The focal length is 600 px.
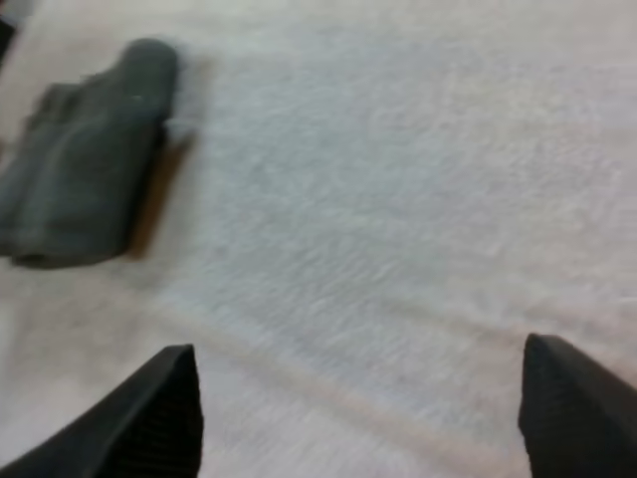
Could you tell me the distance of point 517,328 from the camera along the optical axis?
347 millimetres

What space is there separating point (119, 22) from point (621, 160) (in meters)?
0.500

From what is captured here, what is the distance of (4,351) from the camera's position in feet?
1.749

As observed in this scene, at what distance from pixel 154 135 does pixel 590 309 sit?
35.0cm

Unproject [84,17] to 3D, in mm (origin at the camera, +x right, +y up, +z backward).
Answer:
(-258, 247, -654)

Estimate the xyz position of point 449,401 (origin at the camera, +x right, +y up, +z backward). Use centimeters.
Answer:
(7.1, -8.8, -35.0)

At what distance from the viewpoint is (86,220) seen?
46.3 centimetres

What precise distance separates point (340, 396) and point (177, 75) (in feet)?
1.093

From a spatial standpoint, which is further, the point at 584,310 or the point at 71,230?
the point at 71,230

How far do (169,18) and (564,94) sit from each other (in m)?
0.386

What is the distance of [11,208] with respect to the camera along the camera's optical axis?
0.500m

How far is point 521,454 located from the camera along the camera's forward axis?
32.5 cm

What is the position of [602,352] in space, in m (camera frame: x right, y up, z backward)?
(0.146, -0.055, -0.323)

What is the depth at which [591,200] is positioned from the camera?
0.350m

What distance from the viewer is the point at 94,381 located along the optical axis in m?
0.476

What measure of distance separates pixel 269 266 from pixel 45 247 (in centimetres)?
17.6

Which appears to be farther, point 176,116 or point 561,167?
point 176,116

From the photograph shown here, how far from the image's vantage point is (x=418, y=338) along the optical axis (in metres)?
0.371

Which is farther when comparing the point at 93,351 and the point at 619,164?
the point at 93,351

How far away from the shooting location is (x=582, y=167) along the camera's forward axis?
359mm

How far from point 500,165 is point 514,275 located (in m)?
0.073
